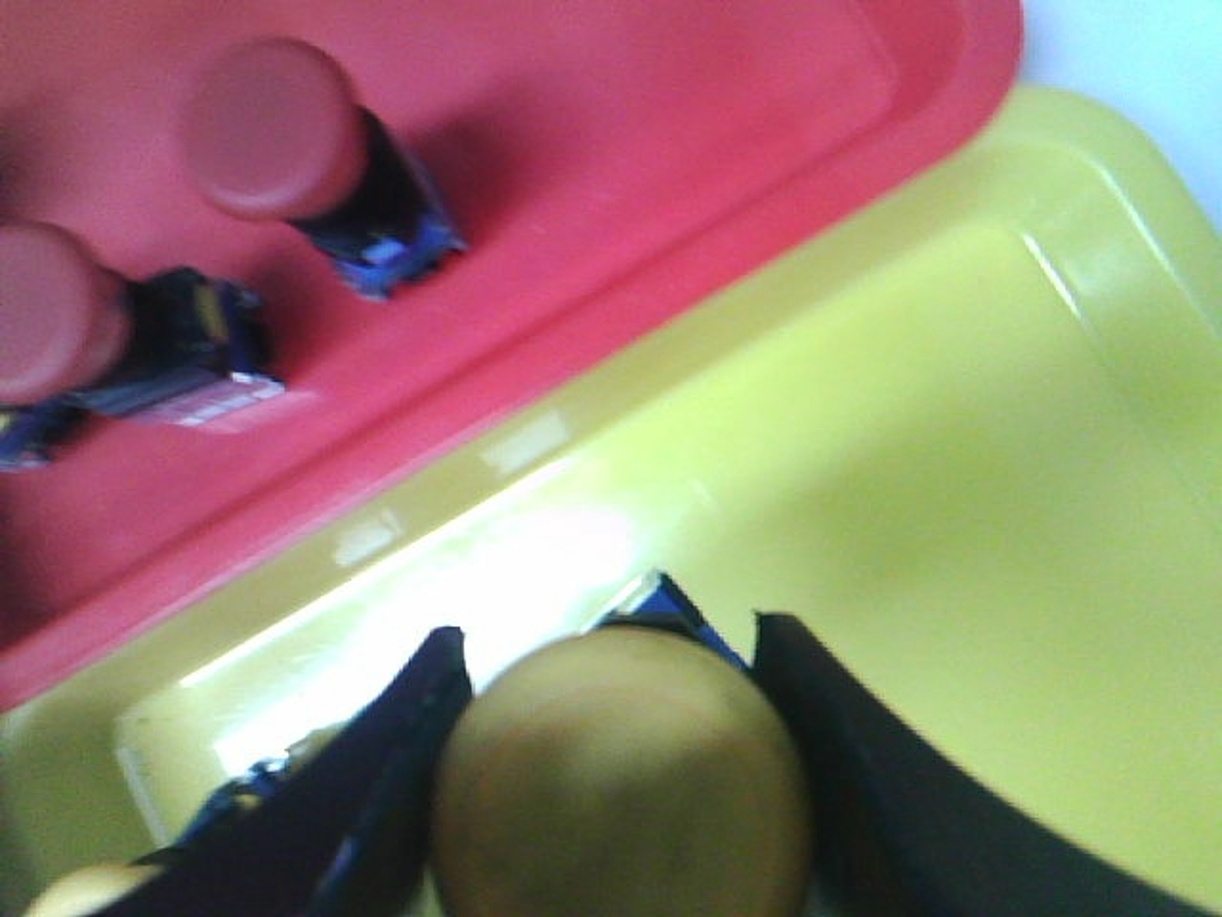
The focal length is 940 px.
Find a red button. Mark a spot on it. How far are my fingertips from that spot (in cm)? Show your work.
Where the fingertips would meet: pixel (629, 694), depth ≈ 11.7 cm
Red button: pixel (273, 132), depth ≈ 19.1 cm
Ahead = object depth − fingertip depth = 19.1 − 11.7 = 7.4 cm
Right of the fingertips ≈ -7.0 cm
Down from the fingertips ≈ -9.3 cm
Distance = √(ahead² + right² + down²) = √(7.4² + (-7.0)² + (-9.3)²) = 13.8 cm
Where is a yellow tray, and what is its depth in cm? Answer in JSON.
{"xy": [936, 438], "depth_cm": 24.1}
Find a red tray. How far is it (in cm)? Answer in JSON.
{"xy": [625, 151], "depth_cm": 25.7}
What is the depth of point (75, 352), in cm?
19.3
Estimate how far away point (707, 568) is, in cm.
24.7
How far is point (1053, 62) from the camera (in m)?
0.244
